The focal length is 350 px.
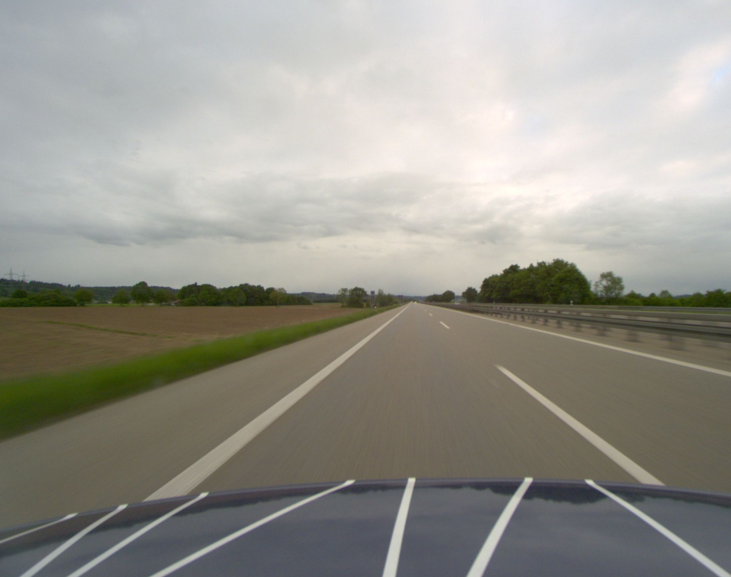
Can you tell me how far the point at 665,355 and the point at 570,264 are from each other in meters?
67.6

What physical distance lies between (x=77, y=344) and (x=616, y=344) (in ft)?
124

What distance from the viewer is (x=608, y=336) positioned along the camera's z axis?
45.2 ft

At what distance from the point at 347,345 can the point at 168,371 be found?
658 centimetres

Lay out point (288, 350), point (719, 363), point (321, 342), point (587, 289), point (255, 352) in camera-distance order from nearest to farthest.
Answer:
point (719, 363), point (255, 352), point (288, 350), point (321, 342), point (587, 289)

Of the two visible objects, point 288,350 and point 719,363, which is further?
point 288,350

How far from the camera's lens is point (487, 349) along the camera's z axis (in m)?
10.9

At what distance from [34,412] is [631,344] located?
15287 mm

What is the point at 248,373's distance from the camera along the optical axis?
8.96 m

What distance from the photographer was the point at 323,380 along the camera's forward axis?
7.61m

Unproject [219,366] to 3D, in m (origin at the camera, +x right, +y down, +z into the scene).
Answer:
(-3.75, 2.10, 9.71)

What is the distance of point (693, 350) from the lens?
9578 millimetres

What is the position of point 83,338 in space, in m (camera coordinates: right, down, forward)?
(-26.32, 4.84, 36.82)

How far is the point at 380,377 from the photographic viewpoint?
24.9 feet

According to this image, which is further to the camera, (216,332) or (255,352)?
(216,332)

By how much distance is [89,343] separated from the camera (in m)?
32.4

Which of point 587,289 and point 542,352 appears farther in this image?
point 587,289

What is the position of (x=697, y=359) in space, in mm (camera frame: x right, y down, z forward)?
(8628, 1834, 7764)

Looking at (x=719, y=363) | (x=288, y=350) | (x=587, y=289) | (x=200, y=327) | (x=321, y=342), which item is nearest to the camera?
(x=719, y=363)

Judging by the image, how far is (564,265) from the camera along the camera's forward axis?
2581 inches

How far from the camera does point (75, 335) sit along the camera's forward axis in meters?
39.1

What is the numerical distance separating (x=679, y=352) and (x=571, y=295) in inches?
2154

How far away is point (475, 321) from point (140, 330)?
1649 inches
